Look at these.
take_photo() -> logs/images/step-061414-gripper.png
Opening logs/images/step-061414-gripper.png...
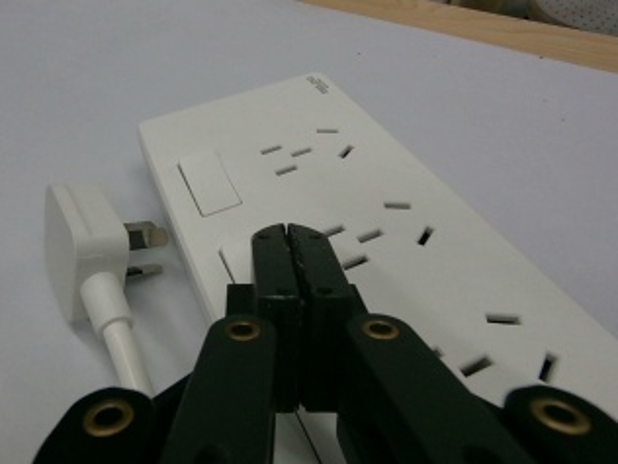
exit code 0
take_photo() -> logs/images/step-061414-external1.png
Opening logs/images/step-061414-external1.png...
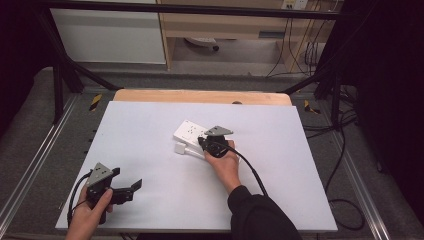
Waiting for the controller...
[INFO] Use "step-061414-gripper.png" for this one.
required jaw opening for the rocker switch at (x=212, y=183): 1.3 centimetres.
